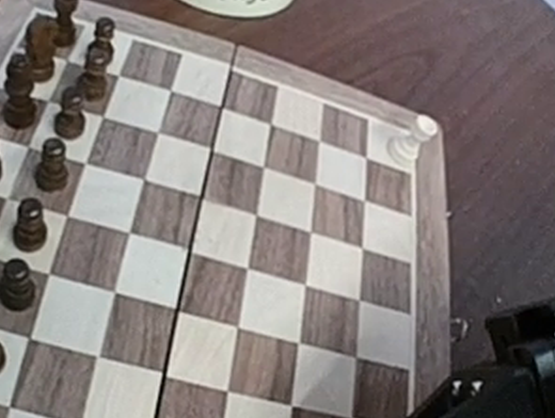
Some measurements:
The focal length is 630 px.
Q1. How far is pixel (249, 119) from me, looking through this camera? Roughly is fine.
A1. 0.35 meters

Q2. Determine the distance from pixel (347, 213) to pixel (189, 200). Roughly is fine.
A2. 0.09 meters

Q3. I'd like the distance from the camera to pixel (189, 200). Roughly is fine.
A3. 0.31 meters

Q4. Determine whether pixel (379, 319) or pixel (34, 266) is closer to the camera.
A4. pixel (34, 266)

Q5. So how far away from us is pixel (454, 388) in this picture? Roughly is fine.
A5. 0.24 meters

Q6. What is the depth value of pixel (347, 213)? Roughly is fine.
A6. 0.34 meters

